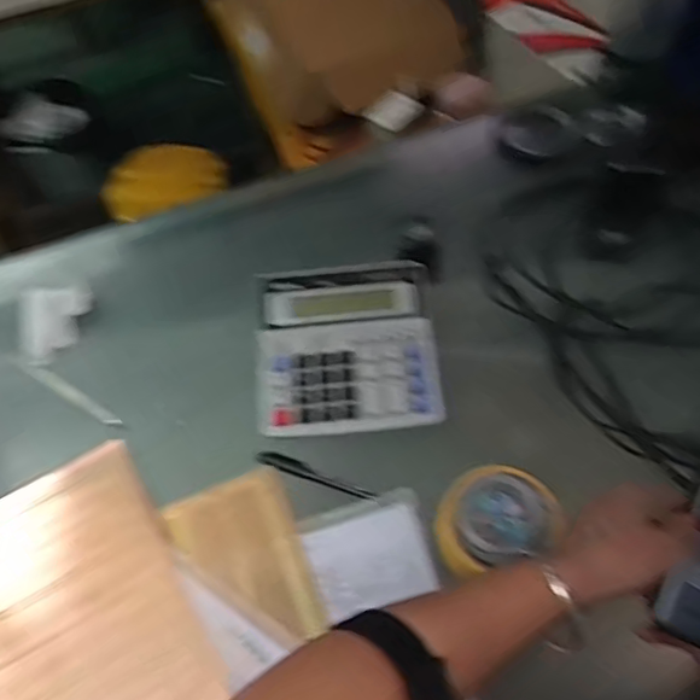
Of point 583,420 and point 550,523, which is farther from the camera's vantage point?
point 583,420

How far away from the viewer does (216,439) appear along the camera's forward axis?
2.096 ft

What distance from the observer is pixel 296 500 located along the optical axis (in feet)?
1.993

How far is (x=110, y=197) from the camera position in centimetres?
153.3

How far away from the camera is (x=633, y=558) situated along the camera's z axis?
412 millimetres

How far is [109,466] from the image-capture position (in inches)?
23.14

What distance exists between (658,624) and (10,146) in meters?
1.837

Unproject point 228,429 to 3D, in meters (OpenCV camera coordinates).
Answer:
(-0.110, 0.072, 0.638)

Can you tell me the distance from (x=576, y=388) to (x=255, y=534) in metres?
0.308

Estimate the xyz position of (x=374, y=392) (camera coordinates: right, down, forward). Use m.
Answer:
(0.022, 0.039, 0.637)

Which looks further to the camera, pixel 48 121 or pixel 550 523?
pixel 48 121

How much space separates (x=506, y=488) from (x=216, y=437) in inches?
10.24

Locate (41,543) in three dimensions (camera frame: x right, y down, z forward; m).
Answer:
(-0.250, 0.157, 0.569)

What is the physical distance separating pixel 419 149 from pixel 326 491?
1.684ft

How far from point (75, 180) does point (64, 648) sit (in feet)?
5.143

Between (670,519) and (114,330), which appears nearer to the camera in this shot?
(670,519)

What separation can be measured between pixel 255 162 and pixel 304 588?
1.213 metres

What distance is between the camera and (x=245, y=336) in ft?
2.185

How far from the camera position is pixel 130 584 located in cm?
55.9

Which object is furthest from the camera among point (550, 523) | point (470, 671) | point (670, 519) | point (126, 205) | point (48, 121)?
point (48, 121)

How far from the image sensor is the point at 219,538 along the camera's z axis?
59.1 cm

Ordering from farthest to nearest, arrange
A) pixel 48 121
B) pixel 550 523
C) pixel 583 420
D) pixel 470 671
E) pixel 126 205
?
1. pixel 48 121
2. pixel 126 205
3. pixel 583 420
4. pixel 550 523
5. pixel 470 671

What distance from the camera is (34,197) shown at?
1.849 metres
